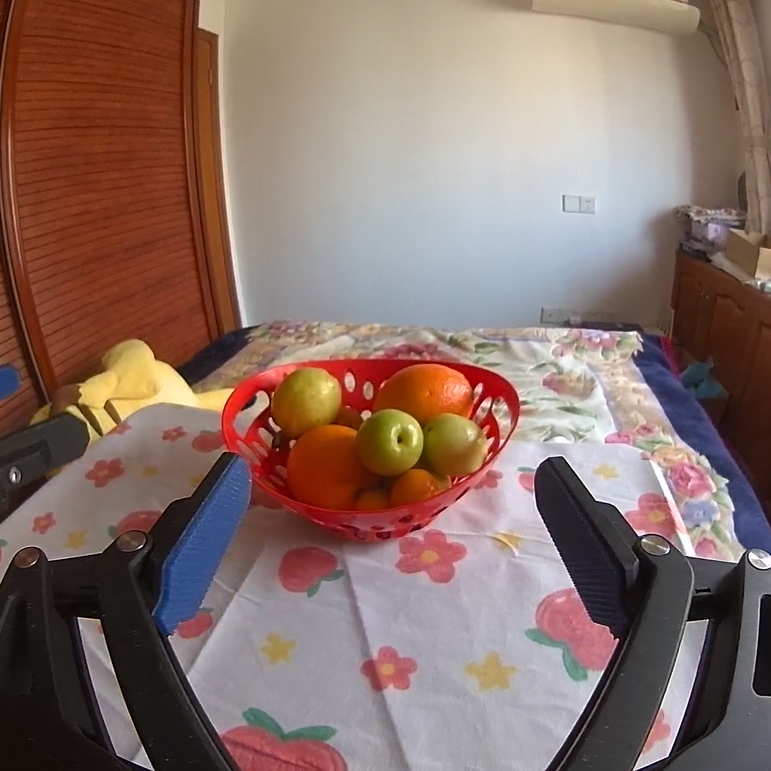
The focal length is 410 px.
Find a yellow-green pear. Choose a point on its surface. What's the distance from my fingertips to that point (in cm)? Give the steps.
Where the fingertips would meet: pixel (396, 459), depth: about 12.9 cm
Yellow-green pear: pixel (307, 401), depth: about 35.6 cm
Forward = object depth - fingertip depth = 35.6 - 12.9 = 22.7 cm
Right of the fingertips: about -7.6 cm
Down from the fingertips: about 1.3 cm
Total distance = sqrt(forward^2 + right^2 + down^2) = sqrt(22.7^2 + (-7.6)^2 + 1.3^2) = 24.0 cm
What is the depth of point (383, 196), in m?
2.02
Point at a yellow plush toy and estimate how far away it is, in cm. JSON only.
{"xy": [136, 385], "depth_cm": 69.2}
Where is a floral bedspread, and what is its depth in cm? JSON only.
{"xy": [571, 371], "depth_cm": 113.4}
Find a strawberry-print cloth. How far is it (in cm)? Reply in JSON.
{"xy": [437, 623], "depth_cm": 23.6}
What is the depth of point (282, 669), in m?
0.20
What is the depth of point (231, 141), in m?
2.04
